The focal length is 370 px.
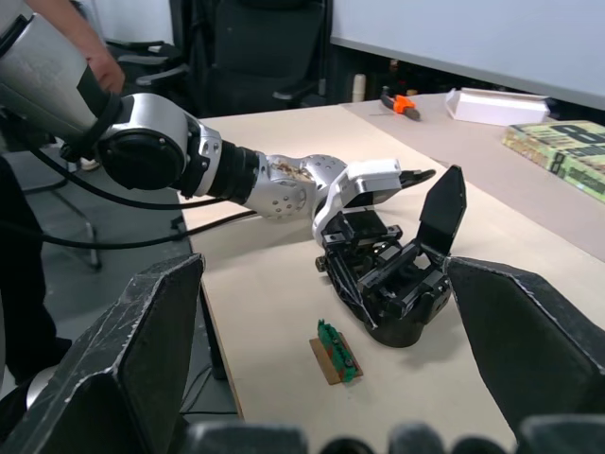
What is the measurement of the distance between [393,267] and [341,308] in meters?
0.064

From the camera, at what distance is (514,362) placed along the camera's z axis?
7.6cm

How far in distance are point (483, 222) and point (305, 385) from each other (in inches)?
11.45

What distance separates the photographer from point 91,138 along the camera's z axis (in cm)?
27.3

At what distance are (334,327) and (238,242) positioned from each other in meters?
0.150

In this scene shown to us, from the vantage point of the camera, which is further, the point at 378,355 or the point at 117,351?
the point at 378,355

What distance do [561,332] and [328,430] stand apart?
0.198 metres

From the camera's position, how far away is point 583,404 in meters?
0.060

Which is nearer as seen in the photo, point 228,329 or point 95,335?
point 95,335

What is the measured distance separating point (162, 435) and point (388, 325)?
0.728ft

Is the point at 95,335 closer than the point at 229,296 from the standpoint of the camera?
Yes

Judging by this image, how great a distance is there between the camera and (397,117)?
761 mm

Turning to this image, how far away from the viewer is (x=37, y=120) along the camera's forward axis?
255 millimetres

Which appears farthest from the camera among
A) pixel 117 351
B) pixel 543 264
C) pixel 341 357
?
pixel 543 264

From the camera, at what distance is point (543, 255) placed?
376 millimetres

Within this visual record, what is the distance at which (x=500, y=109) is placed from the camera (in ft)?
2.355

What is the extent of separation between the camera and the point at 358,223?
31.6 centimetres

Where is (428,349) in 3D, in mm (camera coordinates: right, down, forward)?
(93, 91, 278)

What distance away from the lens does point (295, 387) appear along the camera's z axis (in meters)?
0.253

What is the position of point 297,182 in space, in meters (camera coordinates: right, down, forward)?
(-0.007, -0.044, 0.364)

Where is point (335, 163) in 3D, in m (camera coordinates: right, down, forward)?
(0.032, -0.068, 0.395)

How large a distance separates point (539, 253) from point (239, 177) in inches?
12.17

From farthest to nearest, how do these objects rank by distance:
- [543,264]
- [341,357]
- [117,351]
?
[543,264] → [341,357] → [117,351]
